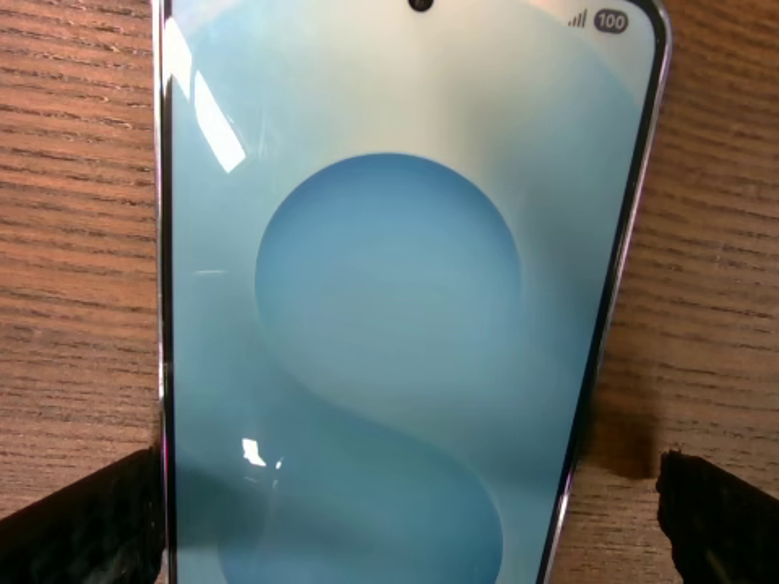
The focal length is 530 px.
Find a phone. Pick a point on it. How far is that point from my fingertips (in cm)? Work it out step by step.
Where the fingertips would meet: pixel (420, 480), depth ≈ 9.5 cm
Phone: pixel (401, 143), depth ≈ 8.1 cm
Ahead = object depth − fingertip depth = 8.1 − 9.5 = -1.4 cm
Right of the fingertips ≈ -0.3 cm
Down from the fingertips ≈ -5.7 cm
Distance = √(ahead² + right² + down²) = √((-1.4)² + (-0.3)² + (-5.7)²) = 5.9 cm
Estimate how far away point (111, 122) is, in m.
0.081
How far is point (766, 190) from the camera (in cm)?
8.8
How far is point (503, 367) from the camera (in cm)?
9.3
